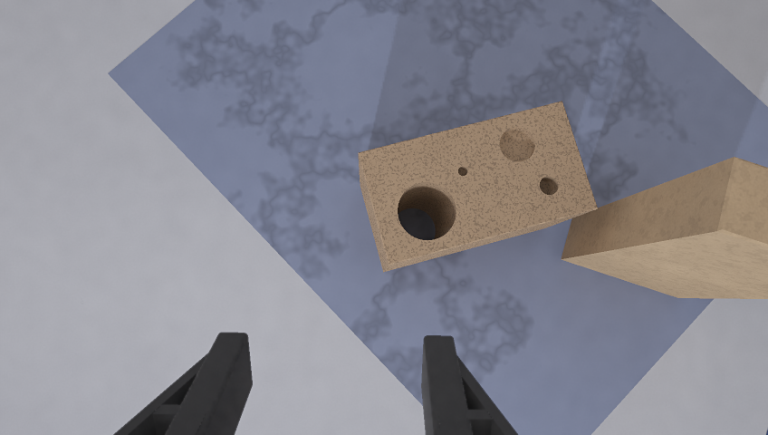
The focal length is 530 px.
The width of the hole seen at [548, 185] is 0.8 cm.
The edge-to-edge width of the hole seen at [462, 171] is 0.4 cm.
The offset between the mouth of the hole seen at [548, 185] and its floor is 0.9 cm.
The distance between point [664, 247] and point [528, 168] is 6.1 cm.
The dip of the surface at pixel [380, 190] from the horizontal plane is 0°.
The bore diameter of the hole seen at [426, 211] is 2.5 cm.
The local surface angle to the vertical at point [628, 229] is 0°.
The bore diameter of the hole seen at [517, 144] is 1.5 cm.
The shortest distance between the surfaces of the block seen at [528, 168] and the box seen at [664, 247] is 1.3 cm.
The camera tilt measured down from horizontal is 81°.
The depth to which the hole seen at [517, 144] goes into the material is 0.4 cm.
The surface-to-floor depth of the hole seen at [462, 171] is 0.4 cm.
